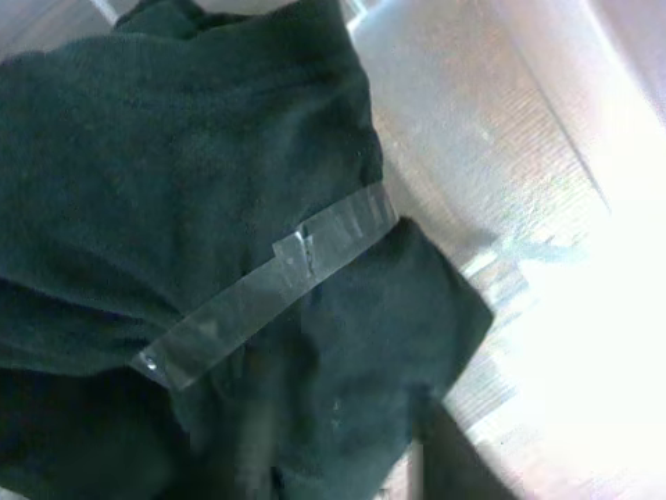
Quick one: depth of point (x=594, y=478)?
22.7 centimetres
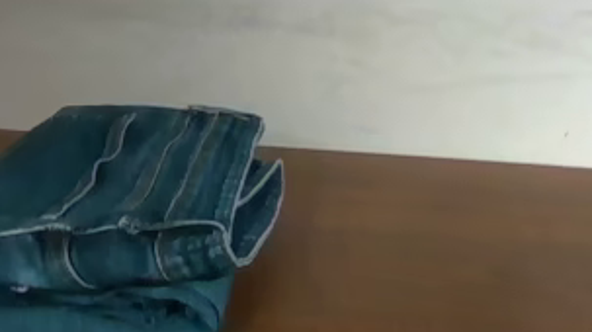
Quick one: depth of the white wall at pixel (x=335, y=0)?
58.0 centimetres
